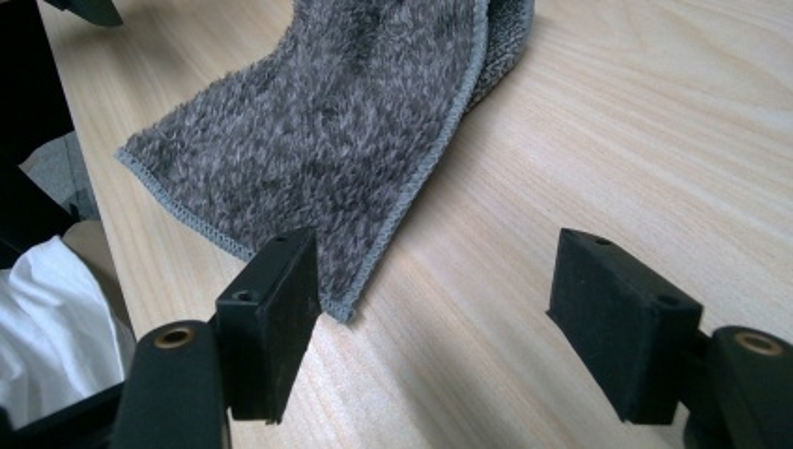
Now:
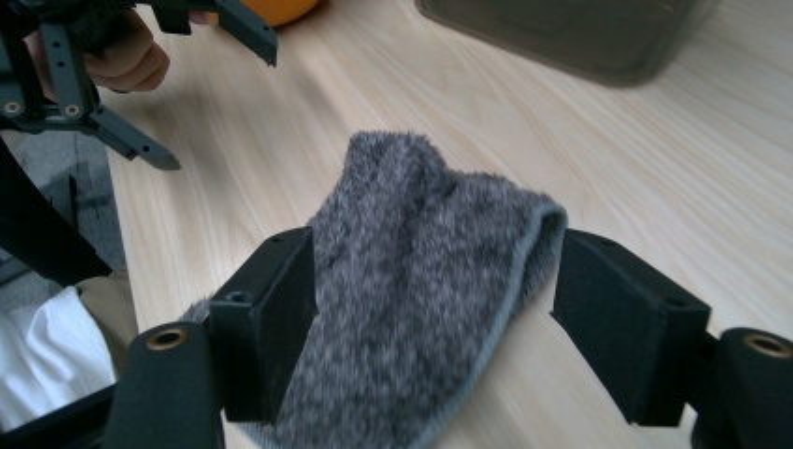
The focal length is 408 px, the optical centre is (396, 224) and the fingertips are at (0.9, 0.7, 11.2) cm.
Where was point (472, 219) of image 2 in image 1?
[428, 6]
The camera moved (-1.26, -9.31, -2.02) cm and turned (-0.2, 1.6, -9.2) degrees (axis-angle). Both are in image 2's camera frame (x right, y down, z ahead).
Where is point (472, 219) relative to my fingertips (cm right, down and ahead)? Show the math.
In image 1: (428, 6)
Lens distortion: small
Without the rotation = (428, 6) rotated by (0.2, -1.6, 9.2) degrees = (451, 12)
Disparity in y = 12 - 219 = -207 px
Pixels from centre = 12 - 224 = -212 px
Depth = (focal length * move down - pixels from centre * move ahead) / disparity = (408 * (-9.31) - (-212) * (-2.02)) / (-207) = (-3798.48 - 428.24) / (-207) = -4226.72 / (-207) = 20.4 cm
Right of the camera = (x - centre x) * depth / focal length = (472 - 396) * 20.4 / 408 = 3.8 cm
Down from the camera = (y - centre y) * depth / focal length = (219 - 224) * 20.4 / 408 = -0.2 cm
From the fingertips = (right, down, depth) - fingertips = (3.8, -0.2, 20.4) - (0.9, 0.7, 11.2) = (2.9, -0.9, 9.2) cm
Between the fingers? no
